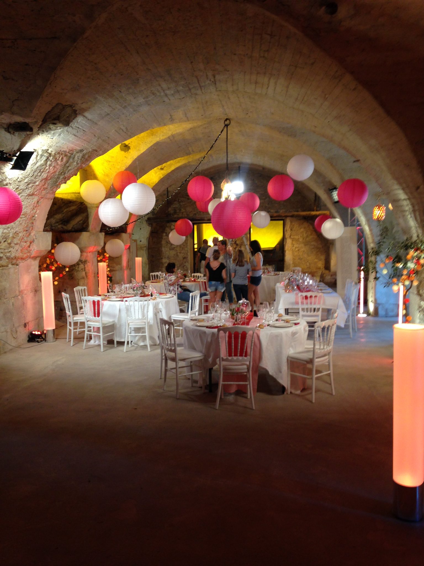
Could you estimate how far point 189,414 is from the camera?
4.58m

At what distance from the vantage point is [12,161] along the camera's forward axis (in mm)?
6102

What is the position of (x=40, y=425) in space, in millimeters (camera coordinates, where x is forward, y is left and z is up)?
(4359, 1595, -1327)

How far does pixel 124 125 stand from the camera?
24.7 feet

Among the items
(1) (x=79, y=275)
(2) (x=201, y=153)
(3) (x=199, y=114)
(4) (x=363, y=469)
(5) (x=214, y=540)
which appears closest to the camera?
(5) (x=214, y=540)

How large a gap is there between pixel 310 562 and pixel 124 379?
12.2ft

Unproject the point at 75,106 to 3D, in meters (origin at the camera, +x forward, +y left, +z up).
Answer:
(6.01, 1.75, 2.27)

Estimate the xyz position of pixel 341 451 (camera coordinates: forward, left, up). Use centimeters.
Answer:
(373, -103, -134)

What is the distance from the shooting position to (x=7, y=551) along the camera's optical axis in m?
2.56

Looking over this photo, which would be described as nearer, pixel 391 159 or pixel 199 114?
pixel 391 159

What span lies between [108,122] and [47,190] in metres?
1.54

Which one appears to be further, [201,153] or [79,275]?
[201,153]

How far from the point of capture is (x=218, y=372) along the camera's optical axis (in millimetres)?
6043

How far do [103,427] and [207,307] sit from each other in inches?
227

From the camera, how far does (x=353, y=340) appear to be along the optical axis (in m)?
7.79

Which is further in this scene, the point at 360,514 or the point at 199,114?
the point at 199,114

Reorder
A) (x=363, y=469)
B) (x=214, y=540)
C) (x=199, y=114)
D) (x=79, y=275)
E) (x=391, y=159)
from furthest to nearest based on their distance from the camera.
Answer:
(x=79, y=275) > (x=199, y=114) > (x=391, y=159) > (x=363, y=469) > (x=214, y=540)

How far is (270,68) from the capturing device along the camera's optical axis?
5793mm

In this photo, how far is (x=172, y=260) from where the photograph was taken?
17.1 m

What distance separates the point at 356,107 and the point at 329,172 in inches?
216

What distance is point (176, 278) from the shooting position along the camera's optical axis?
33.6 feet

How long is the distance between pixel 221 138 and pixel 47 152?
19.5 feet

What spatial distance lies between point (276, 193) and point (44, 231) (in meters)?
4.60
